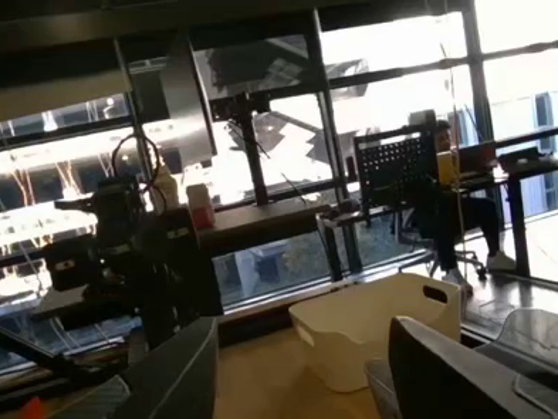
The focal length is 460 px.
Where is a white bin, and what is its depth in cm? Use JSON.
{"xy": [340, 320], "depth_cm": 66.5}
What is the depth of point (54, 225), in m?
3.270
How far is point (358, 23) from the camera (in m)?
3.607
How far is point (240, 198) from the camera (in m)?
3.334
